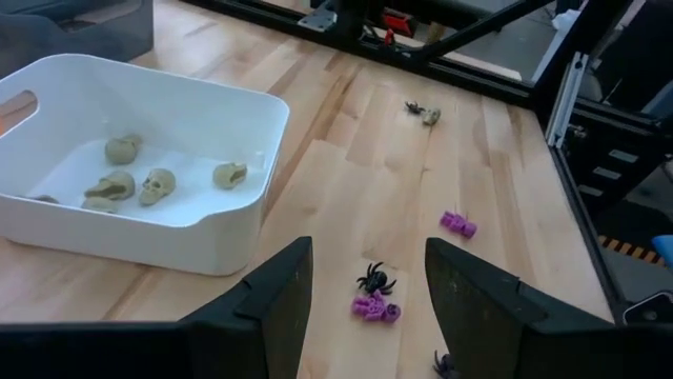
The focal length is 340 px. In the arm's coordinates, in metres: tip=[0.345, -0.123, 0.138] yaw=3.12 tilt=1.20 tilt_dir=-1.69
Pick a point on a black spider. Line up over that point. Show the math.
Black spider: at (375, 279)
Where the gripper would land: below the image
Offset right in the image ≈ 0.053 m
Offset up in the image ≈ 0.085 m
Image right, in the arm's axes = (cos(yaw), sin(yaw)) = (cos(3.12), sin(3.12)) = (-1.000, 0.022)
Image up, in the arm's axes = (-sin(yaw), cos(yaw)) = (-0.022, -1.000)
Move = offset right × image right + offset up × image up = 0.053 × (-1.000, 0.022) + 0.085 × (-0.022, -1.000) = (-0.055, -0.084) m
Target = tip + move = (0.345, -0.123) + (-0.055, -0.084) = (0.290, -0.207) m
Length of the move = √((-0.055)² + (-0.084)²) = 0.100 m
Already lined up (within 0.02 m)? 0.100 ≥ 0.02, so no
